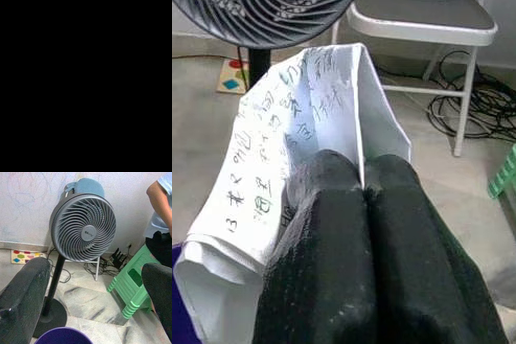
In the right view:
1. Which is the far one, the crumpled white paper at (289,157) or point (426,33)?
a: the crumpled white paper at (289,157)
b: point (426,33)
b
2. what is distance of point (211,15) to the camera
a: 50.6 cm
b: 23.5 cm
a
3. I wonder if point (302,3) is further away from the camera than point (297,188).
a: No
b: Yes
b
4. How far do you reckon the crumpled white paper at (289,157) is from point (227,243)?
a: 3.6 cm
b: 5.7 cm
a
